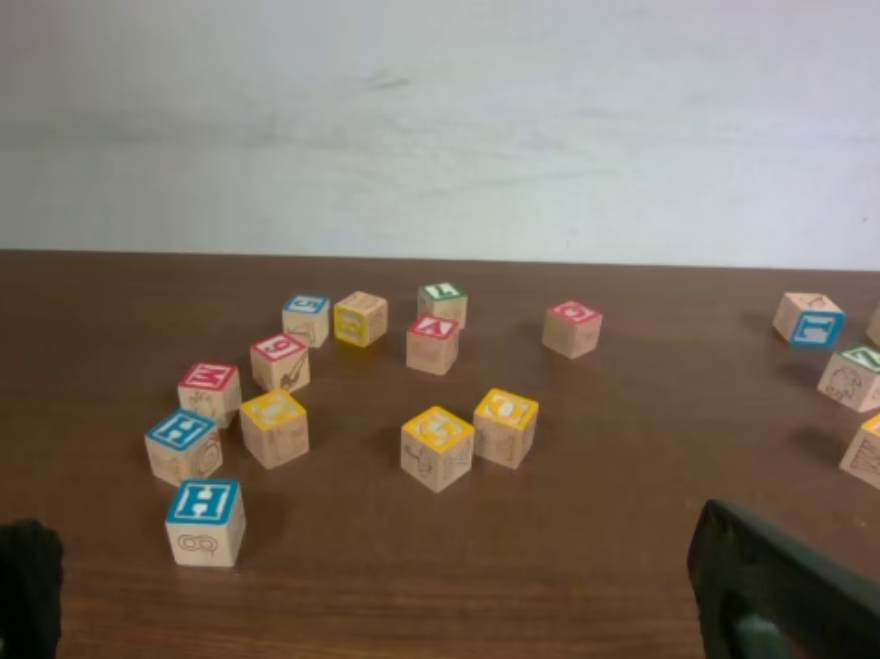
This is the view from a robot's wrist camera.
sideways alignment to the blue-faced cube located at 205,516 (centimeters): 7.1 to the left
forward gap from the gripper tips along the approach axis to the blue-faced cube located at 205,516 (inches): 5.7
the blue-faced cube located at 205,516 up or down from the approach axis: down
